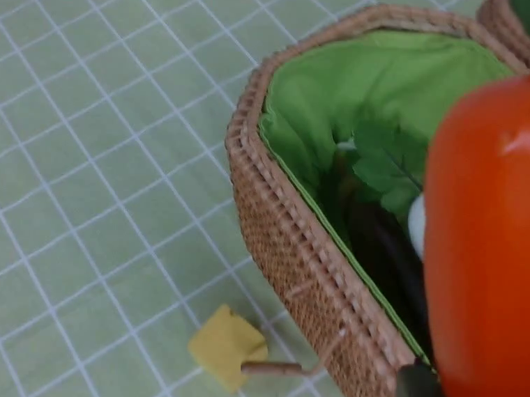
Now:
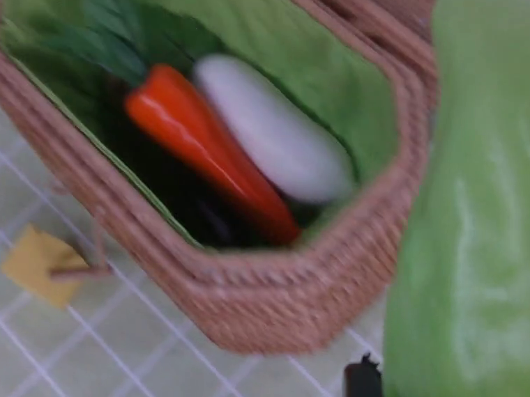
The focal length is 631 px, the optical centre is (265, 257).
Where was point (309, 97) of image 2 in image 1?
out of view
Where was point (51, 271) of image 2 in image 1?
[245, 363]
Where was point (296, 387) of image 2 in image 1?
out of view
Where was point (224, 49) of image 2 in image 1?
hidden
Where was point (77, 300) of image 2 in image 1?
[249, 389]
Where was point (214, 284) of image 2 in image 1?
out of view
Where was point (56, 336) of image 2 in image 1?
out of view
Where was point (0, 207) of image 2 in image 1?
[182, 270]
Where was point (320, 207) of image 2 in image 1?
out of view
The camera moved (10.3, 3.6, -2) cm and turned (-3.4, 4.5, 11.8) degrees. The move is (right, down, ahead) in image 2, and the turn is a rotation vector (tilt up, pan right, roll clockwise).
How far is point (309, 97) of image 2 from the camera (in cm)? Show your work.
In image 1: out of view, so can't triangulate
Depth by eye ≈ 38.4 cm
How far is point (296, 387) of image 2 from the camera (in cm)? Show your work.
In image 1: out of view, so can't triangulate
Depth by eye ≈ 40.0 cm
